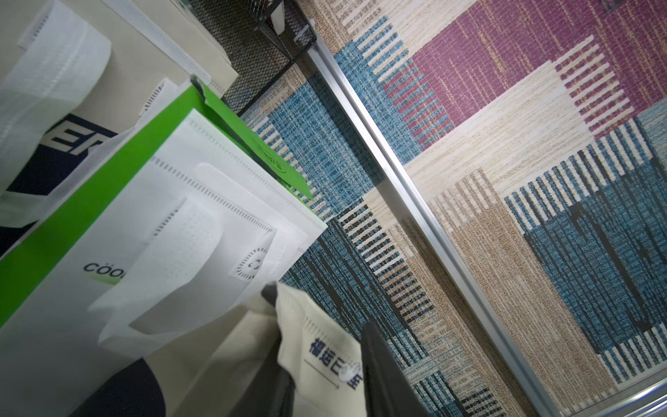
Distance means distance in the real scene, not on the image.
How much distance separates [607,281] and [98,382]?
67.7 centimetres

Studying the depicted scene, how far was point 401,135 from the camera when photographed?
0.408m

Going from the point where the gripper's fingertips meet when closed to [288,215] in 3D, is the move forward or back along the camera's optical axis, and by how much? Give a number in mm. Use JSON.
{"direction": "forward", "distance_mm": 70}

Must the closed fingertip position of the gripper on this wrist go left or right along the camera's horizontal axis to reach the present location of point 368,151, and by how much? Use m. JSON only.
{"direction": "right", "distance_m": 0.064}

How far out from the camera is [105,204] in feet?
0.352

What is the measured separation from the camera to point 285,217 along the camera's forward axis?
6.49 inches

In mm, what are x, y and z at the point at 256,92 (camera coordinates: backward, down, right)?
(-402, -182, -125)

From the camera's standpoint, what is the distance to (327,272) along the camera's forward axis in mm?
465

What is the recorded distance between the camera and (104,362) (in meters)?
0.146

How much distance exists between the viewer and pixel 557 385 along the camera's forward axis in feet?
1.457

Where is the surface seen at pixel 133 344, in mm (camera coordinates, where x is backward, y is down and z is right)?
(-144, 80, -121)

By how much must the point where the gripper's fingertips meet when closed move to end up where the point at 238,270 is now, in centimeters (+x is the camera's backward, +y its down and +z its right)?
(-6.8, -0.9, -6.4)

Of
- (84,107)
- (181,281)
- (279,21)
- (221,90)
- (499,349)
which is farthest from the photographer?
(499,349)

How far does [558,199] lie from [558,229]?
4.9cm

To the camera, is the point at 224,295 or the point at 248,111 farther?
the point at 248,111

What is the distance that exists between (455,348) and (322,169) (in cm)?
41.7

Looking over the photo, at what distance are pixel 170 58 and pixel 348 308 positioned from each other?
17.54 inches

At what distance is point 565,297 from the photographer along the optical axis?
417 mm

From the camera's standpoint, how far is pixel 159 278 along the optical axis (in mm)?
124

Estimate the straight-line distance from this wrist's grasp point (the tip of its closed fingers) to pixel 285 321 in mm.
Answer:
28

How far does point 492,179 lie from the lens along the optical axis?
400mm

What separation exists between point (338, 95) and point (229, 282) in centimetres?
31.2

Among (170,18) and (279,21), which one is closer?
(170,18)

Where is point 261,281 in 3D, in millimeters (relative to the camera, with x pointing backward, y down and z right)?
(-168, 50, -49)

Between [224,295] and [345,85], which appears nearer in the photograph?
[224,295]

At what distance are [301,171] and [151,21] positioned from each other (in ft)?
0.995

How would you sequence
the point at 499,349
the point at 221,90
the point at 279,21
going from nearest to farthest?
the point at 221,90 < the point at 279,21 < the point at 499,349
